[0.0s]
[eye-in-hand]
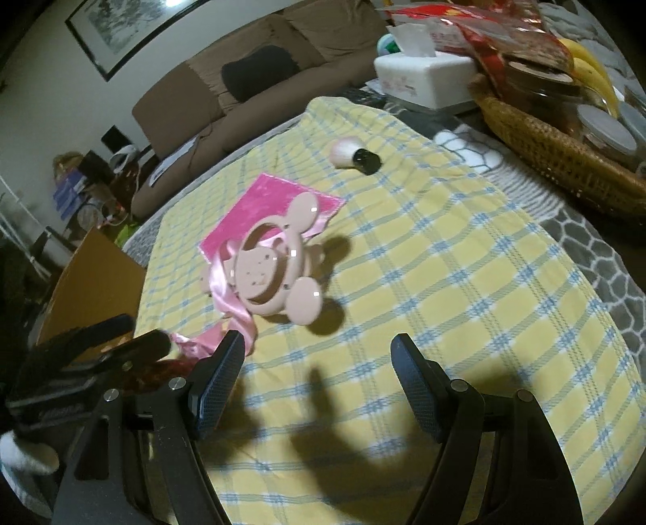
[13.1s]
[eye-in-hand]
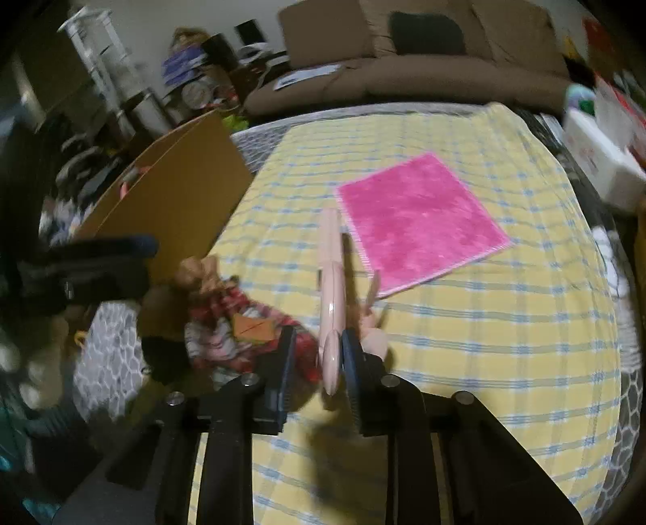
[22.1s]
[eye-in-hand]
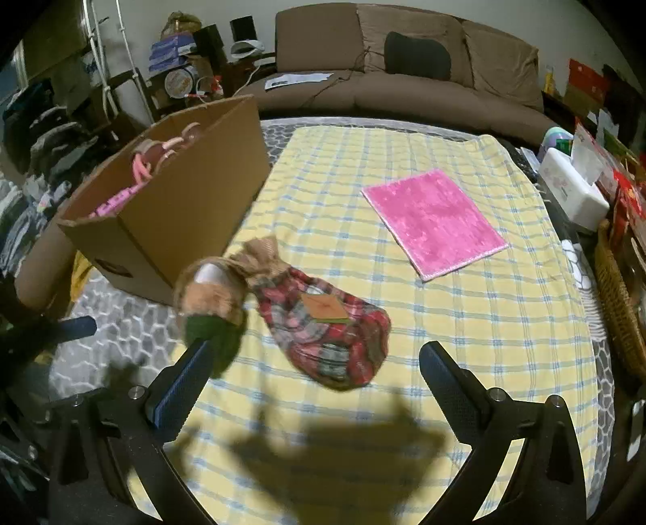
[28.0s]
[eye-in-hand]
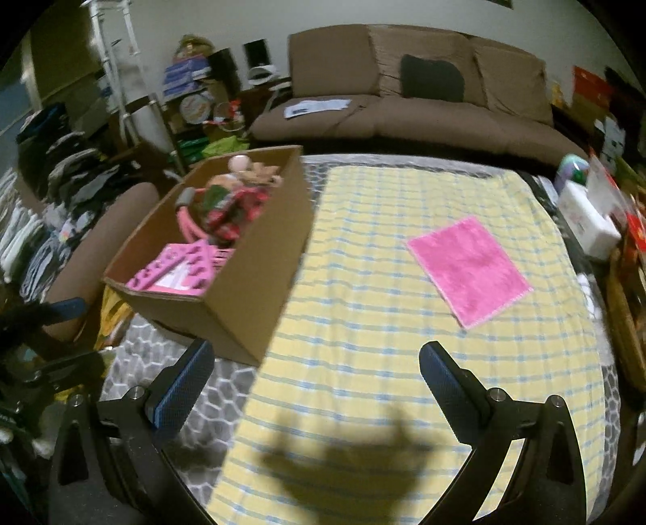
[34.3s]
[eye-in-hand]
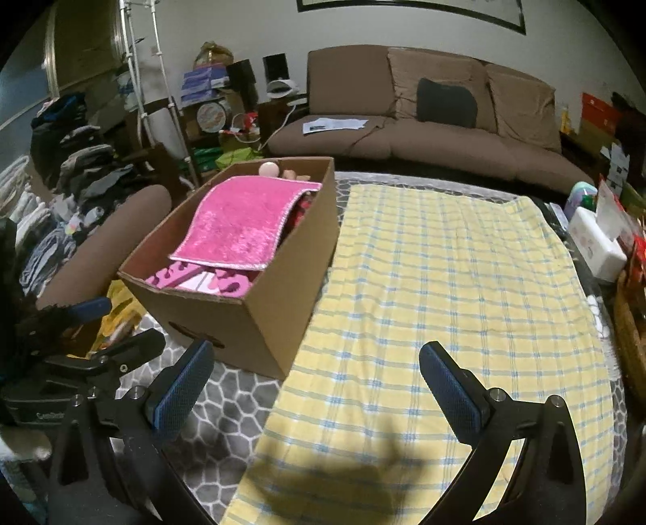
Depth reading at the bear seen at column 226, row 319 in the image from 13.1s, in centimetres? approximately 20.2 centimetres
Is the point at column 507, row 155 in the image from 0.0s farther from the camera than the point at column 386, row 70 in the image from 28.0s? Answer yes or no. no
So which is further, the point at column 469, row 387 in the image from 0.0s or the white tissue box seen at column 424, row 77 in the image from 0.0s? the white tissue box seen at column 424, row 77 in the image from 0.0s
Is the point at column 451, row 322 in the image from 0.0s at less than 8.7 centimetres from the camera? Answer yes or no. no
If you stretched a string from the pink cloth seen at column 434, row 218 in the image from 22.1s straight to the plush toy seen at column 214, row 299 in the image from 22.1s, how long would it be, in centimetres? approximately 27.8 centimetres
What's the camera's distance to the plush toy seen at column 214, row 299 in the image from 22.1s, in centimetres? approximately 19.0 centimetres
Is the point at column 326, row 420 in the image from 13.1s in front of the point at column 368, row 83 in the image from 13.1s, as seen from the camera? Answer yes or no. yes
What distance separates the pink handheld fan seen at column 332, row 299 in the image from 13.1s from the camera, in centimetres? approximately 17.1 centimetres
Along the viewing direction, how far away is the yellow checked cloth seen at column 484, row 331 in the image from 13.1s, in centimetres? approximately 16.5 centimetres
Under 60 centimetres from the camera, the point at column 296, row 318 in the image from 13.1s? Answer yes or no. yes
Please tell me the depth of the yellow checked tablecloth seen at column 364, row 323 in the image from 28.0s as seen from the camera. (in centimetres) approximately 30.3 centimetres
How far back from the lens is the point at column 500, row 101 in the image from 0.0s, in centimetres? approximately 15.0 centimetres
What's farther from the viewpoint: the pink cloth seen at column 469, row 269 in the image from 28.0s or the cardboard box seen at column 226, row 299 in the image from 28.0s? the pink cloth
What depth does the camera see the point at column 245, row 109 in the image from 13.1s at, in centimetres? approximately 104.2 centimetres
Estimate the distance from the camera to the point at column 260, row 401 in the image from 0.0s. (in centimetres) approximately 17.3 centimetres
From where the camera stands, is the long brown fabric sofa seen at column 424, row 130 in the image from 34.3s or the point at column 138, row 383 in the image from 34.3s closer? the point at column 138, row 383 in the image from 34.3s
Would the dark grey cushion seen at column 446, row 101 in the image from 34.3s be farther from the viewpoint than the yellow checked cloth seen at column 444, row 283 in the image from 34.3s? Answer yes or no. yes
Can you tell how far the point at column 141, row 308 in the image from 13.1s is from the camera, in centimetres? approximately 20.0 centimetres
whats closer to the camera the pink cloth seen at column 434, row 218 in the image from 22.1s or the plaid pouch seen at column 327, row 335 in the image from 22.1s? the plaid pouch
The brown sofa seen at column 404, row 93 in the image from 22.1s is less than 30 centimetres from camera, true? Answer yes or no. no
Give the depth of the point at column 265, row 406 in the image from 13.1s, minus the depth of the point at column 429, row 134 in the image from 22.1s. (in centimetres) -40.5 centimetres
